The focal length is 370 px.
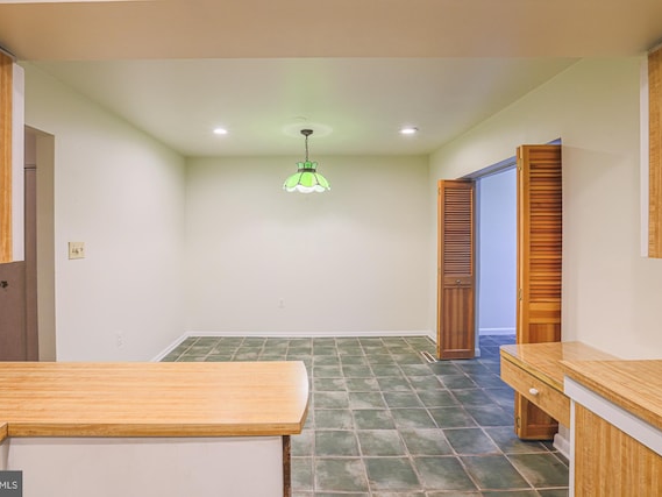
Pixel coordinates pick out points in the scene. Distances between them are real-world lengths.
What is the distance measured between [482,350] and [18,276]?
484 centimetres

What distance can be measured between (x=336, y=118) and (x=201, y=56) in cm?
210

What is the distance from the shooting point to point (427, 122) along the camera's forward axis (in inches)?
144

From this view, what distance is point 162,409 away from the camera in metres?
1.17

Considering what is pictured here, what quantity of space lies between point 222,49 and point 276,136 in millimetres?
2709

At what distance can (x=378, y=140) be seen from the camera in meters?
4.33

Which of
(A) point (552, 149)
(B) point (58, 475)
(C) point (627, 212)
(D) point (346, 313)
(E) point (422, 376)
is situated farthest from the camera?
(D) point (346, 313)

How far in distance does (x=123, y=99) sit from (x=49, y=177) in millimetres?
878

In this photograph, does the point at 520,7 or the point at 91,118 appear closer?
the point at 520,7

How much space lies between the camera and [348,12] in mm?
1191

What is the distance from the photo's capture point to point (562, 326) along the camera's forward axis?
257 cm

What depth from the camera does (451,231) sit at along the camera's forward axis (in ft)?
14.1

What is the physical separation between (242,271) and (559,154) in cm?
397

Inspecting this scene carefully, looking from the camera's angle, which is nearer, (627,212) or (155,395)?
(155,395)

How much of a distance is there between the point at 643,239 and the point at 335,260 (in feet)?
12.8

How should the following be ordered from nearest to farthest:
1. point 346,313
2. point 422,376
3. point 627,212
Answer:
point 627,212 → point 422,376 → point 346,313

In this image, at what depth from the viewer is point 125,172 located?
3.43 meters

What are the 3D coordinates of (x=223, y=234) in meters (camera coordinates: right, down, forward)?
(-1.53, -0.20, 5.20)

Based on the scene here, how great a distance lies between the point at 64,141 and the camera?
8.42 ft

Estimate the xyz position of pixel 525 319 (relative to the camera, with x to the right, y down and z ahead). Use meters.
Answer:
(1.30, 0.48, 2.57)

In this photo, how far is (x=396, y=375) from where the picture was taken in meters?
3.85

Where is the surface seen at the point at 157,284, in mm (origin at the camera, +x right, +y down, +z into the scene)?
(-2011, 419, 4203)

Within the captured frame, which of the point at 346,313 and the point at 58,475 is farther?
the point at 346,313
